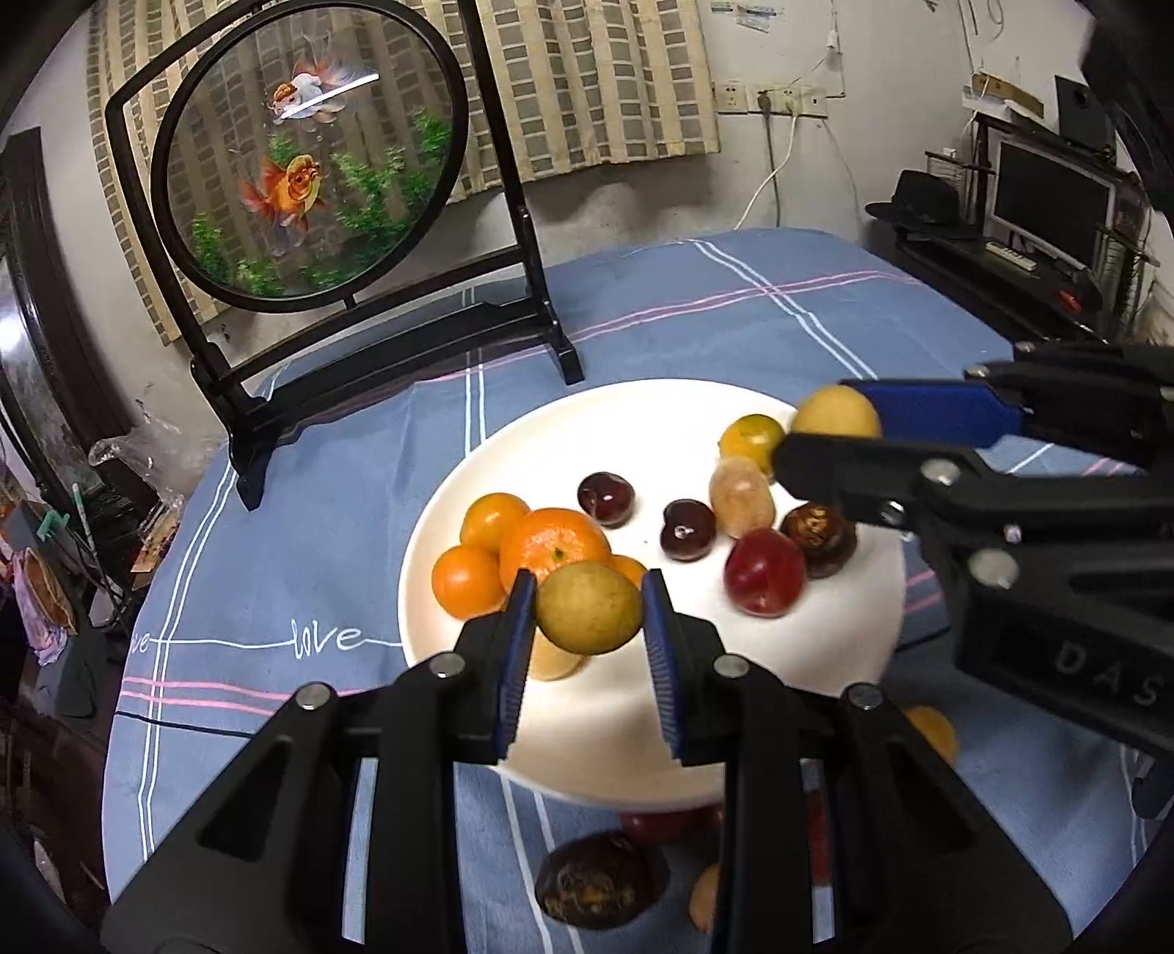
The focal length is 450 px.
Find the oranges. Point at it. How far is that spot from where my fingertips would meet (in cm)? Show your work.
Where the fingertips would meet: pixel (586, 582), depth ≈ 13.1 cm
Oranges: pixel (553, 547), depth ≈ 16.3 cm
Ahead = object depth − fingertip depth = 16.3 − 13.1 = 3.2 cm
Right of the fingertips ≈ -1.2 cm
Down from the fingertips ≈ -0.5 cm
Total distance = √(ahead² + right² + down²) = √(3.2² + (-1.2)² + (-0.5)²) = 3.5 cm
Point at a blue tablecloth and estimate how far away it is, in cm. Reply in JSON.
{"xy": [307, 514], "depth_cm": 31.3}
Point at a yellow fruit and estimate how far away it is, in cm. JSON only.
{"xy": [588, 606], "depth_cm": 10.5}
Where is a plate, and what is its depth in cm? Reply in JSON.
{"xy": [624, 740], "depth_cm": 16.5}
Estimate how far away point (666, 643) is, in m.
0.087
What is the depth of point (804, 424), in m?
0.104
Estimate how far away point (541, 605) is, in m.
0.110
